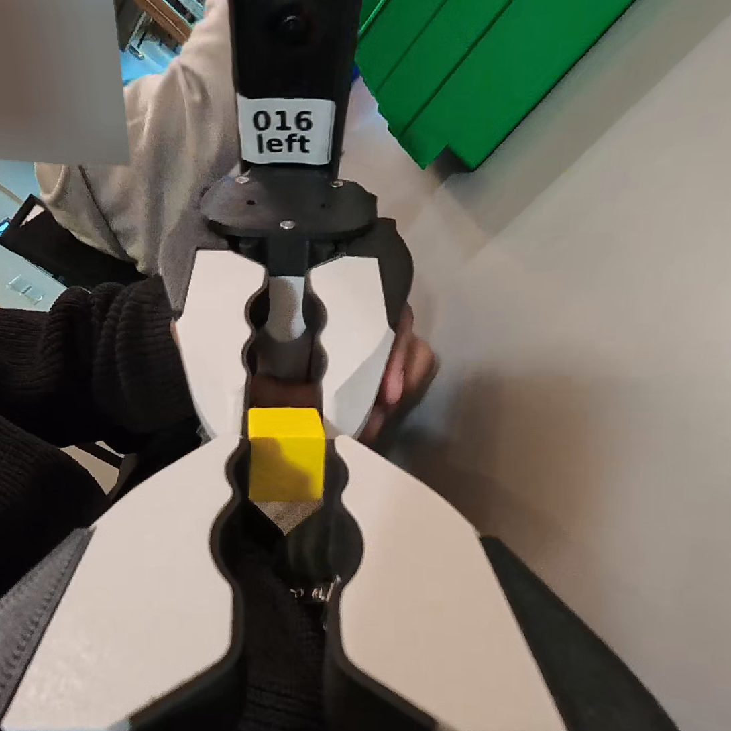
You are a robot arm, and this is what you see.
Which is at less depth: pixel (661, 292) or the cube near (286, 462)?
The cube near (286, 462) is closest.
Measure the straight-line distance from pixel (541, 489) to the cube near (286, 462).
Roughly 84 millimeters.
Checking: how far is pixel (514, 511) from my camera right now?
Close to 175 millimeters.
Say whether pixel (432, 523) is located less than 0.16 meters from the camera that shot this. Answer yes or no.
Yes.
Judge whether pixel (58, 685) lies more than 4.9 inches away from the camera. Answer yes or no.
No.
